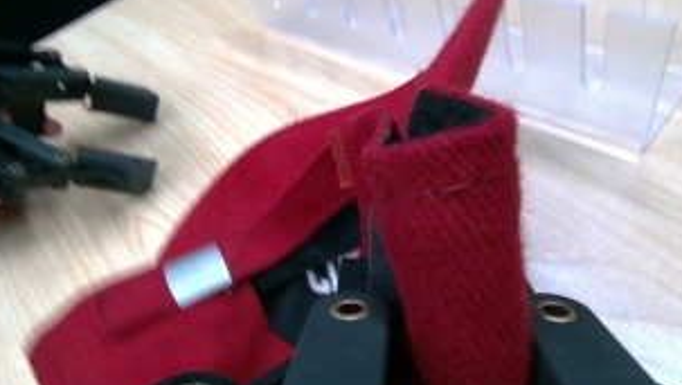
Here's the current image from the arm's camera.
The silver buckle at pixel x=199, y=275 is at a depth of 9.0 in.
By my estimate, the surface at x=633, y=118 is 8.2 in from the camera.
Between the silver buckle at pixel x=199, y=275 and the surface at x=633, y=118, the distance is 8.2 in.
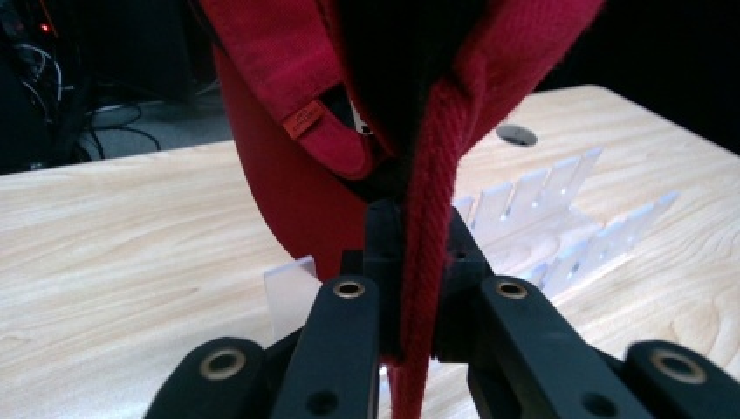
The surface at x=554, y=365 is at a depth of 2.1 in.
By my estimate, the surface at x=367, y=311 is 2.6 in from the camera.
Between the surface at x=232, y=346 and the surface at x=554, y=365, the distance is 1.9 in.
